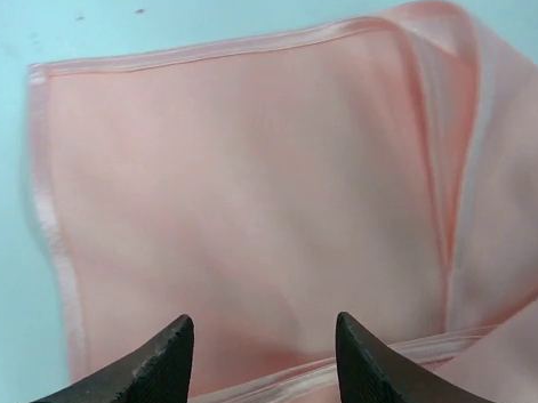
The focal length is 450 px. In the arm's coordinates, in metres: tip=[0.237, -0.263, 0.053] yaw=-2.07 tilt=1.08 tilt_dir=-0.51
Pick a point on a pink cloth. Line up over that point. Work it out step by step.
Pink cloth: at (385, 167)
Where the gripper would land: (259, 330)
Gap right in the picture ≈ 0.058 m
Gap up in the picture ≈ 0.074 m
Picture right, in the arm's axes = (cos(yaw), sin(yaw)) = (cos(-2.07), sin(-2.07)) = (-0.479, -0.878)
Picture up, in the arm's axes = (-sin(yaw), cos(yaw)) = (0.878, -0.479)
Move = gap right × picture right + gap up × picture up = 0.058 × (-0.479, -0.878) + 0.074 × (0.878, -0.479) = (0.037, -0.086) m
New position = tip + move = (0.237, -0.263) + (0.037, -0.086) = (0.274, -0.349) m
Length of the move = √(0.037² + (-0.086)²) = 0.094 m
Lined up to begin with (within 0.02 m)? 0.094 ≥ 0.02, so no
